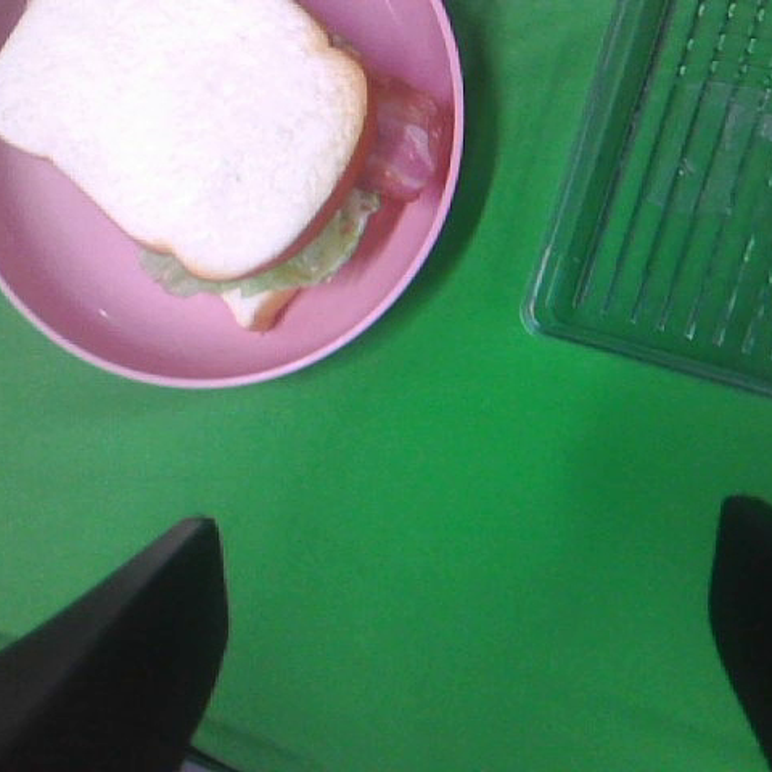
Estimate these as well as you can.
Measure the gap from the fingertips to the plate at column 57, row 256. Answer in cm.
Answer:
28.1 centimeters
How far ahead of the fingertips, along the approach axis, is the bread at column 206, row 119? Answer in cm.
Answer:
19.4 centimeters
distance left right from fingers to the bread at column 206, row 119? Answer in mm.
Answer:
83 millimeters left
